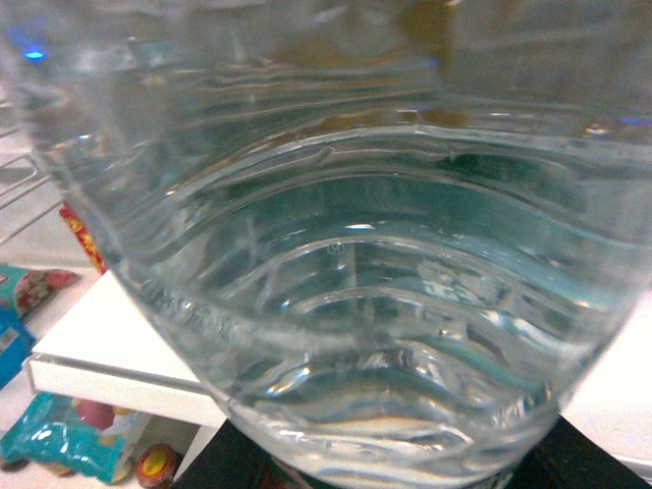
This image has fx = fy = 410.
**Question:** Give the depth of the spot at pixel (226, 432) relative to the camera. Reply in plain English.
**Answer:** The estimated depth of the spot at pixel (226, 432) from the camera is 70mm.

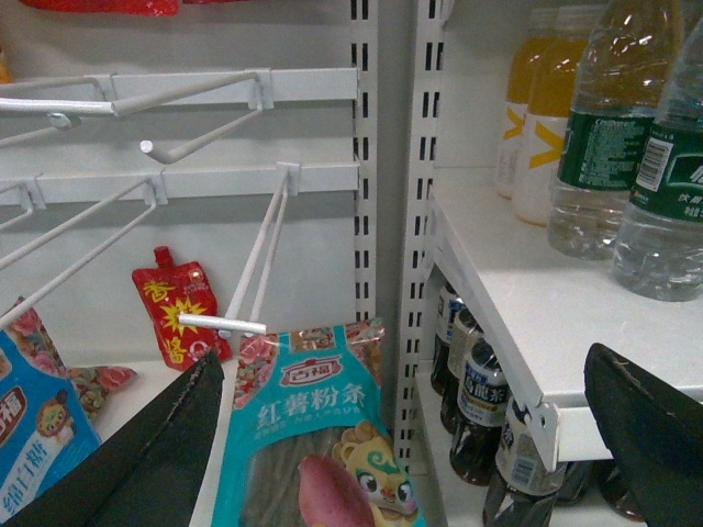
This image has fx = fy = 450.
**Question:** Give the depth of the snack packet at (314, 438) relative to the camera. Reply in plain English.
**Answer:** The estimated depth of the snack packet at (314, 438) from the camera is 445mm.

